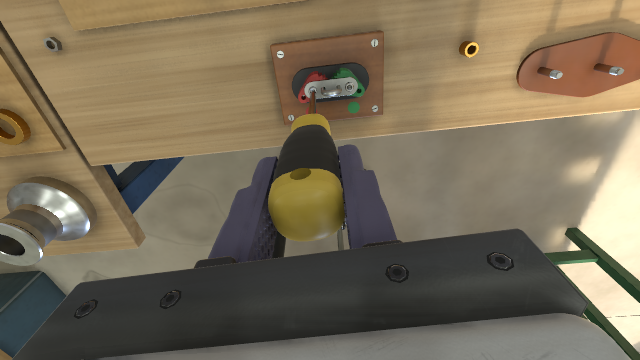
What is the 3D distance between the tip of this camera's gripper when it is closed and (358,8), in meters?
0.224

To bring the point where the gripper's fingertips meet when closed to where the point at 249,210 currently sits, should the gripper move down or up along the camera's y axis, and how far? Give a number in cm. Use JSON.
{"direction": "down", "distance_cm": 1.9}

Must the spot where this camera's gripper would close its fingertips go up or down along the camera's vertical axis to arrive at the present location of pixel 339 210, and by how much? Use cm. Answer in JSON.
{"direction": "down", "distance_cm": 2.0}

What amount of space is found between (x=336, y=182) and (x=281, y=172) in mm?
25

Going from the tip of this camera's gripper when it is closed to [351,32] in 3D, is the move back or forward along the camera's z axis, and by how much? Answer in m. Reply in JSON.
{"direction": "forward", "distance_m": 0.148}

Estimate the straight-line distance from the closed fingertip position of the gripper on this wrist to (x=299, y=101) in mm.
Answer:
189

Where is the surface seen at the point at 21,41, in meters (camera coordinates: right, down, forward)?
(-0.327, -0.152, 0.303)

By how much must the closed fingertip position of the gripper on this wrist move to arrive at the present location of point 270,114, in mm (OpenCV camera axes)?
(-57, -75, 195)

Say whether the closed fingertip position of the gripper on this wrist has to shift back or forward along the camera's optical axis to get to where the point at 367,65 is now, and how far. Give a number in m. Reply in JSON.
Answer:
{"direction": "forward", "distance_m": 0.149}

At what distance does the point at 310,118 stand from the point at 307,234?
90 millimetres

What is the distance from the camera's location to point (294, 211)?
0.106m

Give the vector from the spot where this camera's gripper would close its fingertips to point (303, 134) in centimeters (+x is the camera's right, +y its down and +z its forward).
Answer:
(-0.4, -1.7, -0.3)

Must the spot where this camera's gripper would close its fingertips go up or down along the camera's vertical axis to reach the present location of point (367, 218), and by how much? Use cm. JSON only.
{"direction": "down", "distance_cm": 2.0}

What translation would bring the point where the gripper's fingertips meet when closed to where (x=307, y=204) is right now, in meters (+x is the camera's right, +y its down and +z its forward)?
(0.001, 0.017, -0.047)

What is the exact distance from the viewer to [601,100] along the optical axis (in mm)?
340

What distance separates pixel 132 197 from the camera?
20.01 inches

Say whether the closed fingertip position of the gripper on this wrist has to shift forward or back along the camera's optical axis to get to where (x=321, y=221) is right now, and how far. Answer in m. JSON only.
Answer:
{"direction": "back", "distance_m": 0.043}

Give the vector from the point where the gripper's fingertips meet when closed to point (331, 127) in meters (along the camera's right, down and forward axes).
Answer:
(0.020, -0.061, 0.205)

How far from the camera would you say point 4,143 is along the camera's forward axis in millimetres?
348

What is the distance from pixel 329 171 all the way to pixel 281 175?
2.0cm
